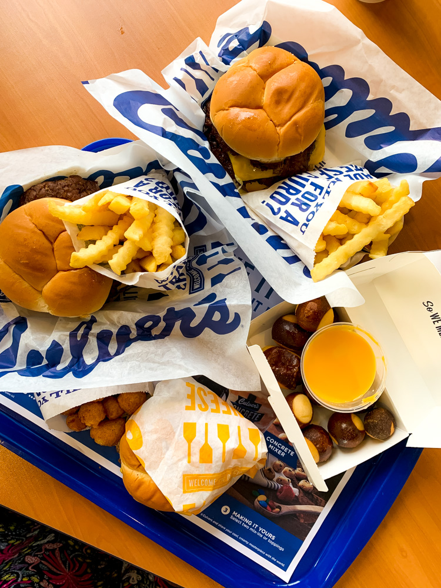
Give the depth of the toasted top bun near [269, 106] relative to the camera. It's 43.3 cm away.
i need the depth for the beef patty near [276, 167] About 46.6 cm.
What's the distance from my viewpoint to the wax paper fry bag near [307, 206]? Around 44.5 cm.
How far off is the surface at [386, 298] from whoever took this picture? 49.1 cm, roughly.
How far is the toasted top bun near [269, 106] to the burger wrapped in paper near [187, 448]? About 30.8 cm apart.
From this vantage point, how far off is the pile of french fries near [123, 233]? Close to 42.8 cm.
